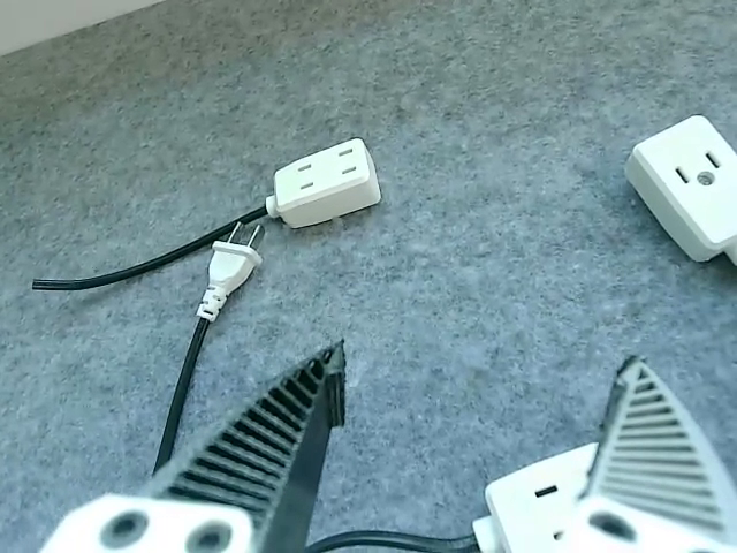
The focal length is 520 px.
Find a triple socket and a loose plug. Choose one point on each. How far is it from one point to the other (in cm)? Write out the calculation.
Triple socket: pixel (328, 186), depth ≈ 23.6 cm
Loose plug: pixel (232, 263), depth ≈ 24.2 cm
Difference in the image plane ≈ 5.7 cm
Depth difference = 24.2 - 23.6 = 0.6 cm
Distance = sqrt(difference in the image plane^2 + depth difference^2) = sqrt(5.7^2 + 0.6^2) = 5.7 cm
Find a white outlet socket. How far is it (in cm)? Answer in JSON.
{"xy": [540, 507], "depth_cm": 15.5}
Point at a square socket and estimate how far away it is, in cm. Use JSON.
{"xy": [690, 186], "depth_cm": 18.8}
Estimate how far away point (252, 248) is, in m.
0.254
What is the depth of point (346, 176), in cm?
23.5
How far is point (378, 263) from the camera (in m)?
0.232
